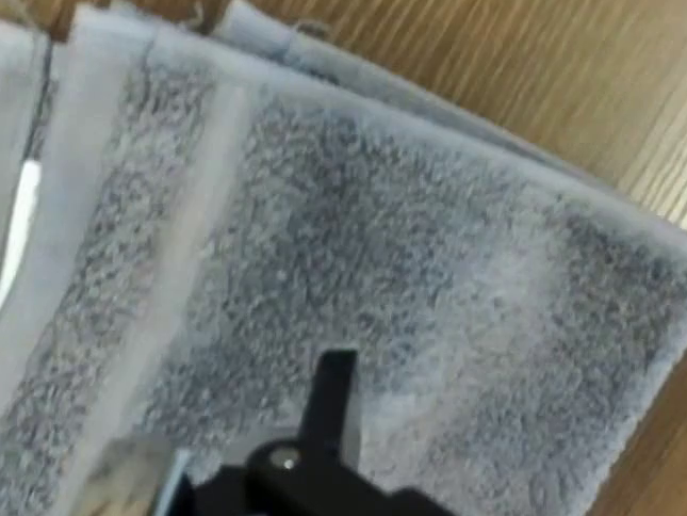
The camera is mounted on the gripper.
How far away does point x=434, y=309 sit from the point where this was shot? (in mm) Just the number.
199

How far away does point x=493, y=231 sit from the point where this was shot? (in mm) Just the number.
194

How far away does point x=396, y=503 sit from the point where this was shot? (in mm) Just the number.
95

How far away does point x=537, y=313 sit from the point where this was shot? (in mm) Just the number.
203

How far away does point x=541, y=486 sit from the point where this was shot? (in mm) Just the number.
221

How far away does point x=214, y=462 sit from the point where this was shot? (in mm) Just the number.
199

